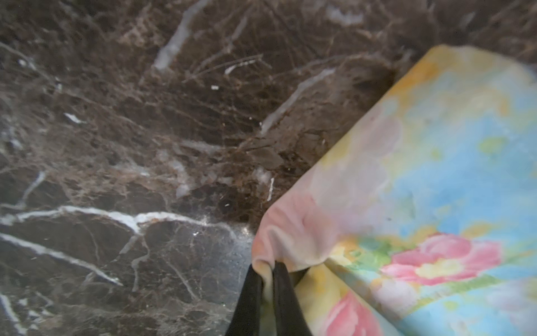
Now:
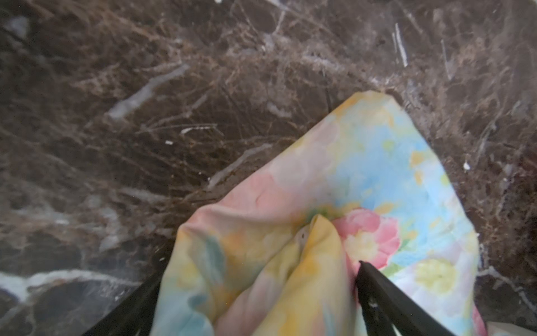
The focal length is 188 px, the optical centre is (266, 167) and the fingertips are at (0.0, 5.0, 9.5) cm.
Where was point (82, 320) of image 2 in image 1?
[176, 249]
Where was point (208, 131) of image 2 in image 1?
[254, 65]
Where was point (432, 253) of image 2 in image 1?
out of view
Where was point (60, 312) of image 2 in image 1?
[161, 241]
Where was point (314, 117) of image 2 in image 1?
[401, 15]
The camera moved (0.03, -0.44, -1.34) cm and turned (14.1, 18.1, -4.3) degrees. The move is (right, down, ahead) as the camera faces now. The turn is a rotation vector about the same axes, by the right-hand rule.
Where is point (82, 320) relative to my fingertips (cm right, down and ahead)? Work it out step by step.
Match in image 1: (176, 249)
Lens distortion: small, but non-square pixels can throw off triangulation
Depth by eye ≈ 8.9 cm
Right of the camera ≈ -8.8 cm
Down from the camera ≈ 6.8 cm
From the fingertips = (right, down, depth) - fingertips = (-8.8, 6.8, 8.9) - (0.0, 5.0, 9.5) = (-8.8, 1.8, -0.6) cm
Between the fingers? no
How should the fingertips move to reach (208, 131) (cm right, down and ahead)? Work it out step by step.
Match in image 1: (254, 65)
Lens distortion: small, but non-square pixels can throw off triangulation
Depth by eye ≈ 9.8 cm
Right of the camera = (x - centre x) * depth / focal length = (208 - 266) * 9.8 / 188 = -3.0 cm
Down from the camera = (y - centre y) * depth / focal length = (131 - 167) * 9.8 / 188 = -1.9 cm
From the fingertips = (right, down, depth) - fingertips = (-3.0, -1.9, 9.8) - (0.0, 5.0, 9.5) = (-3.0, -6.9, 0.3) cm
Between the fingers? no
